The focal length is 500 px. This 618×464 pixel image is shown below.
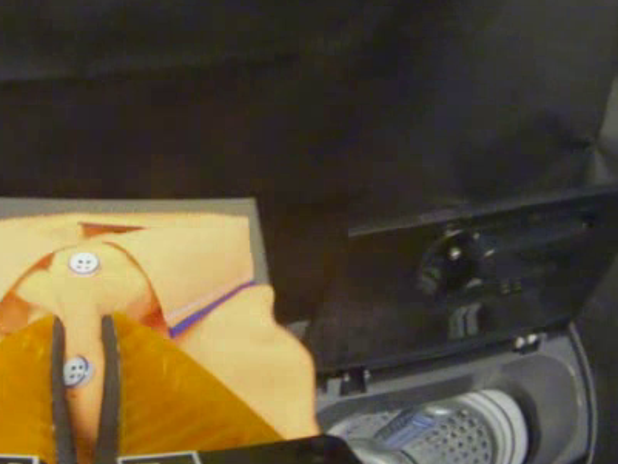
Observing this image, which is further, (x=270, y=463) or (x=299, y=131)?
(x=299, y=131)

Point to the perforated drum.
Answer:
[449,449]

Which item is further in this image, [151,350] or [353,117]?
[353,117]

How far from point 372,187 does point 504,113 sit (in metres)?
0.296

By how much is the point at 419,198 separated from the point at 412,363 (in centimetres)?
54.0

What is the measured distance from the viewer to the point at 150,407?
3.98 inches

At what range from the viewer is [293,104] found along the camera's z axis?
0.698 meters

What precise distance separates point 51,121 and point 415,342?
538mm

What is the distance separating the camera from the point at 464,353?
1.703 ft

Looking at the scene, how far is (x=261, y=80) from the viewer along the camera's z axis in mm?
644

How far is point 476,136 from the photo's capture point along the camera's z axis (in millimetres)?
898

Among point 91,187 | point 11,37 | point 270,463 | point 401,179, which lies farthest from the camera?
point 401,179

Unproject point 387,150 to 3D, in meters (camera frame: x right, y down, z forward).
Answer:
(0.142, -0.151, 0.855)

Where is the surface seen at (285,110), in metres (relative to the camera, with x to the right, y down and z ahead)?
(-0.030, -0.198, 0.702)

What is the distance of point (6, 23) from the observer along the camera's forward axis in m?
0.434

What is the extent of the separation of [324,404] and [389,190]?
1.829 feet

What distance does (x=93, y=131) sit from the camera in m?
0.599

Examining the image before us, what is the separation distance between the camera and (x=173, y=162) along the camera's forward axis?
2.277 ft
